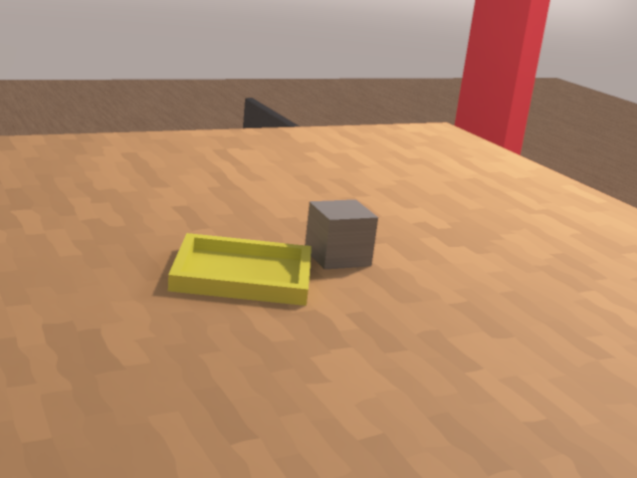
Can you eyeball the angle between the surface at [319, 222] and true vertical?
around 0 degrees
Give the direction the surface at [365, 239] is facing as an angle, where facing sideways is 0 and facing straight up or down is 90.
around 0 degrees
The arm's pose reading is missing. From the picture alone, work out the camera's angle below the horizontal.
around 21 degrees
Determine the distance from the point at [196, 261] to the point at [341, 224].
around 12.5 cm
